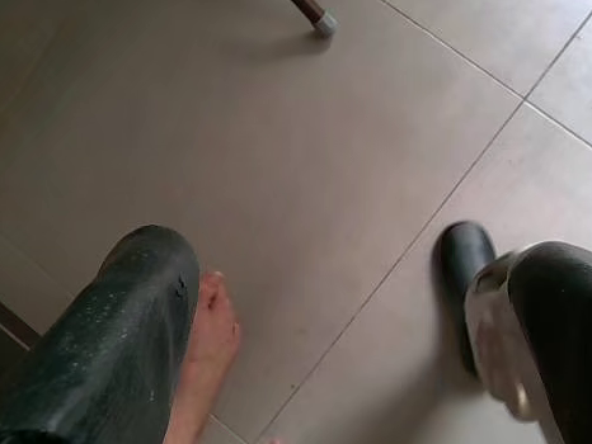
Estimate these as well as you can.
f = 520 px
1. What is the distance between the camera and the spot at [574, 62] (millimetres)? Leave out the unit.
609
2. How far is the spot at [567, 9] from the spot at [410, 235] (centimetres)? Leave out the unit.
32.9
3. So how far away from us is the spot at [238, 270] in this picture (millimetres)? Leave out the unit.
714
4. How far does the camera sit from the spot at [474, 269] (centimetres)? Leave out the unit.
60.6
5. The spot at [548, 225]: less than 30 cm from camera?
No
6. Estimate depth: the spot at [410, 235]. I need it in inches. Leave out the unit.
25.9
